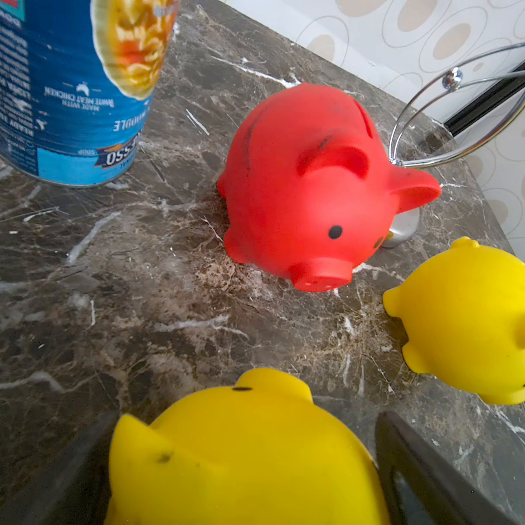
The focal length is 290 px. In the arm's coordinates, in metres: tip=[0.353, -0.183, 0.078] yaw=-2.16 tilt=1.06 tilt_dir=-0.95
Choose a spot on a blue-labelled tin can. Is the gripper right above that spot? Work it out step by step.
Blue-labelled tin can: pixel (63, 62)
Going straight down, the gripper lands at: (171, 428)
Gap right in the picture ≈ -0.081 m
Gap up in the picture ≈ 0.113 m
Picture right, in the arm's axes = (cos(yaw), sin(yaw)) = (cos(-2.16), sin(-2.16)) = (-0.556, -0.831)
Picture up, in the arm's axes = (-sin(yaw), cos(yaw)) = (0.831, -0.556)
Move = gap right × picture right + gap up × picture up = -0.081 × (-0.556, -0.831) + 0.113 × (0.831, -0.556) = (0.139, 0.004) m
Target = tip + move = (0.353, -0.183) + (0.139, 0.004) = (0.492, -0.179) m
Length of the move = √(0.139² + 0.004²) = 0.139 m
Lined up (within 0.02 m)? 0.139 ≥ 0.02, so no
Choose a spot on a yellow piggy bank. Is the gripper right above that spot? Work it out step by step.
Yellow piggy bank: pixel (489, 332)
Going straight down, the gripper lands at: (171, 428)
Gap right in the picture ≈ 0.199 m
Gap up in the picture ≈ 0.055 m
Picture right, in the arm's axes = (cos(yaw), sin(yaw)) = (cos(-2.16), sin(-2.16)) = (-0.556, -0.831)
Picture up, in the arm's axes = (-sin(yaw), cos(yaw)) = (0.831, -0.556)
Move = gap right × picture right + gap up × picture up = 0.199 × (-0.556, -0.831) + 0.055 × (0.831, -0.556) = (-0.065, -0.196) m
Target = tip + move = (0.353, -0.183) + (-0.065, -0.196) = (0.288, -0.379) m
Length of the move = √((-0.065)² + (-0.196)²) = 0.206 m
Lined up (within 0.02 m)? 0.206 ≥ 0.02, so no
